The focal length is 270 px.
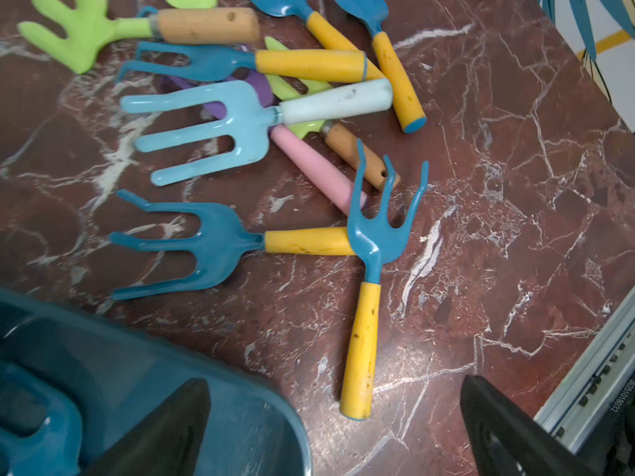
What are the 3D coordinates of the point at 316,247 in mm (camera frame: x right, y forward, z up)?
(1, 233, -8)

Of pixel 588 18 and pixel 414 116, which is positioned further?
pixel 588 18

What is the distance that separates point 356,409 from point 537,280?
0.238 meters

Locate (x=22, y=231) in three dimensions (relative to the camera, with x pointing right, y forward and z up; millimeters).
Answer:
(-227, 223, 5)

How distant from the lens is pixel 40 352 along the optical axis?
0.208 metres

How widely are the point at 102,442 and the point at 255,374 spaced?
10.9 cm

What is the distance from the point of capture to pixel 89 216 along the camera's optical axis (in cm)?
23.1

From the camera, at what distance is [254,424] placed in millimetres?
219

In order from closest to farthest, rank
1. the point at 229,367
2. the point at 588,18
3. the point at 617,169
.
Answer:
1. the point at 229,367
2. the point at 617,169
3. the point at 588,18

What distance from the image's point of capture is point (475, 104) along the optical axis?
0.309 meters

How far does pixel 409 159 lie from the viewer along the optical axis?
283mm

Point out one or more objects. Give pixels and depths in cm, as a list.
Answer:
- black bracket [621, 397]: 26.5 cm

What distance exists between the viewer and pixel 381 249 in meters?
0.238

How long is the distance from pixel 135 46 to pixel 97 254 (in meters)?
0.186

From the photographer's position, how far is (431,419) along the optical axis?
24.0 cm

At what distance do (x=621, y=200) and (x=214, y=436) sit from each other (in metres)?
0.518

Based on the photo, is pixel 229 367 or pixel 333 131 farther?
pixel 333 131

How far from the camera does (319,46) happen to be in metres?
0.291
